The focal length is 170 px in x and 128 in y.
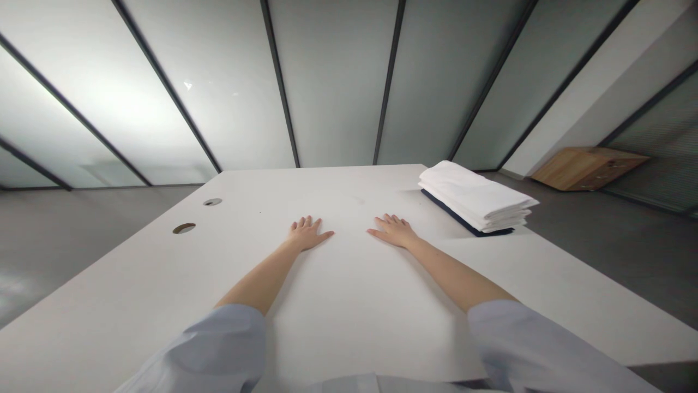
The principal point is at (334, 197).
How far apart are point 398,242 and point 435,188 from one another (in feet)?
1.031

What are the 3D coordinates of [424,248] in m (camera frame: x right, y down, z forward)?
(0.215, 0.162, 0.405)

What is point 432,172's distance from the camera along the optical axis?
639mm

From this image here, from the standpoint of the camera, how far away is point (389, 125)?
192.1cm

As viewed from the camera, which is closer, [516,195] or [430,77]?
[516,195]

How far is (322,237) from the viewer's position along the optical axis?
48.4 cm

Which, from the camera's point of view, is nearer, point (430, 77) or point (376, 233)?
point (376, 233)

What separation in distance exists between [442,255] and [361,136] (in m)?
1.911

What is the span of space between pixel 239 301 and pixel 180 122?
243.6 cm

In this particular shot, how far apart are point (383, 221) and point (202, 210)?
0.677 m

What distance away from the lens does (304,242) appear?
0.444 metres

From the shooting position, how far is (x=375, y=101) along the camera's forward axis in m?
1.663

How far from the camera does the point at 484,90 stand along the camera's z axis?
1669 mm

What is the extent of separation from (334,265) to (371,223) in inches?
8.41

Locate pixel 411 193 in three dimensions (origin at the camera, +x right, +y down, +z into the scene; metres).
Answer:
(0.319, -0.020, 0.702)

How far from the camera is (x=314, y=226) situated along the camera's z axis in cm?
52.6

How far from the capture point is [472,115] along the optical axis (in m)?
1.885

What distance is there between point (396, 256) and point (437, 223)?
9.27 inches

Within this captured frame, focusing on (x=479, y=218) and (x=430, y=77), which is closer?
(x=479, y=218)

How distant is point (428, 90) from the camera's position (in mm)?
1663

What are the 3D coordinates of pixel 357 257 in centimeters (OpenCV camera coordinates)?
(5.9, 19.7, 42.2)
